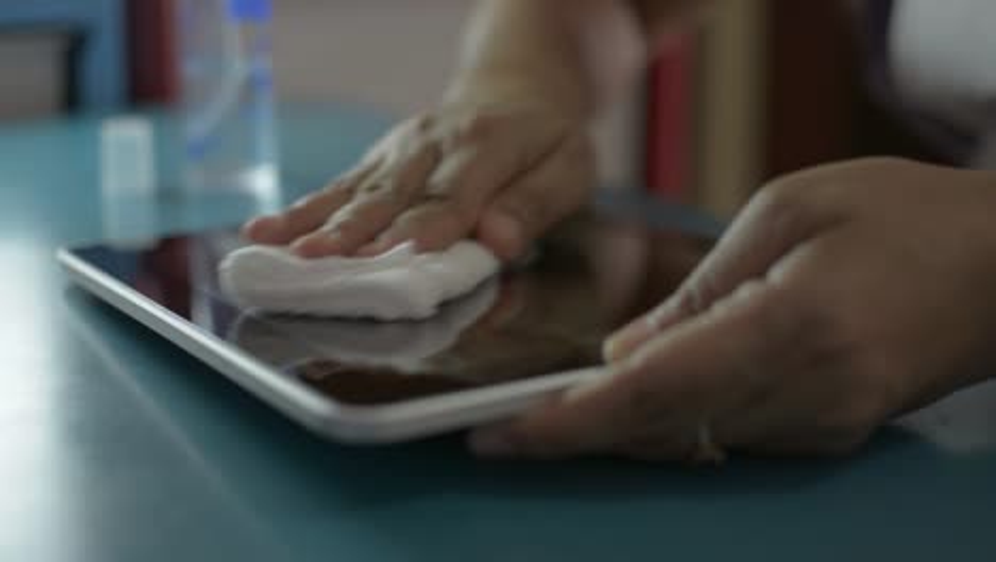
the white cleaning wipe end-to-end length (mm):
104
the white cleaning wipe depth from viewpoint (mm):
767
longest side of the digital tablet (mm):
225
